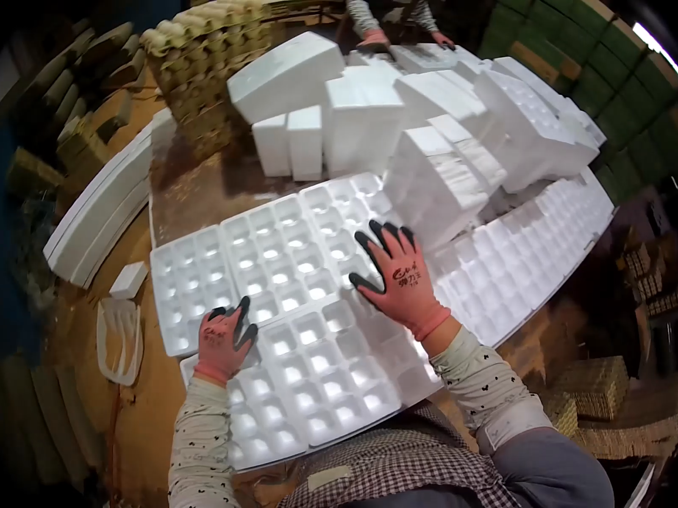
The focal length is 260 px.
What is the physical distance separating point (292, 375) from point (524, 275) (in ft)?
1.91

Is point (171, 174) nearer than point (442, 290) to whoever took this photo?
No

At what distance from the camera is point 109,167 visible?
3.625 ft

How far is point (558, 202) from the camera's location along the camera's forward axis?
0.63 m

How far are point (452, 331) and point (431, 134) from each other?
0.34 metres

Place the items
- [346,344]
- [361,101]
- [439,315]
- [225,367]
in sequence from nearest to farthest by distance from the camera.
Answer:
1. [439,315]
2. [225,367]
3. [361,101]
4. [346,344]

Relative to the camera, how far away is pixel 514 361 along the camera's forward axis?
1.32 meters

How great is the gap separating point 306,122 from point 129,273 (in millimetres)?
1376

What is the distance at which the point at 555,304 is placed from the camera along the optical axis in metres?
1.50

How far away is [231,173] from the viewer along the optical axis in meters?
0.67

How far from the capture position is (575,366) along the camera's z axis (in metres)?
1.20

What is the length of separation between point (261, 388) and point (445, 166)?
0.53 metres

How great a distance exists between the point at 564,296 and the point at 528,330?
60.9 cm

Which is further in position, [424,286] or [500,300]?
[500,300]

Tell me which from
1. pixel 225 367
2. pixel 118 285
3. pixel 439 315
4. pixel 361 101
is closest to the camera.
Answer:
pixel 439 315

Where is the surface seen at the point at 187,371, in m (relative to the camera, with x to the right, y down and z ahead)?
(-0.289, 0.222, 0.400)

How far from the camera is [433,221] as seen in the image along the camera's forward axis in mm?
465

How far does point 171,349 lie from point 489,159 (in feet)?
2.34

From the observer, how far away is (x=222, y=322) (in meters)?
0.41

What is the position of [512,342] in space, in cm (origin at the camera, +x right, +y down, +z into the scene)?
(115.7, 58.8, 139.3)

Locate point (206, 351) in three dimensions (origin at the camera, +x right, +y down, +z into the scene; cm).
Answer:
(-22.5, 16.3, 38.0)

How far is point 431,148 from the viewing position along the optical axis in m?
0.40

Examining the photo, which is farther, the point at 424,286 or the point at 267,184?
the point at 267,184
